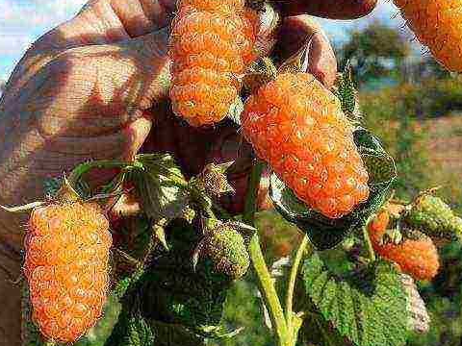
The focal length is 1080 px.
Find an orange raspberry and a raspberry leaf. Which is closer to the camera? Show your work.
Orange raspberry: pixel (306, 141), depth ≈ 28.9 cm
Raspberry leaf: pixel (355, 217), depth ≈ 32.3 cm
Depths: 28.9 < 32.3
Closer to the camera: orange raspberry
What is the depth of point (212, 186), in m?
0.332
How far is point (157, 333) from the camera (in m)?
0.361
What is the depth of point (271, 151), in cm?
29.1
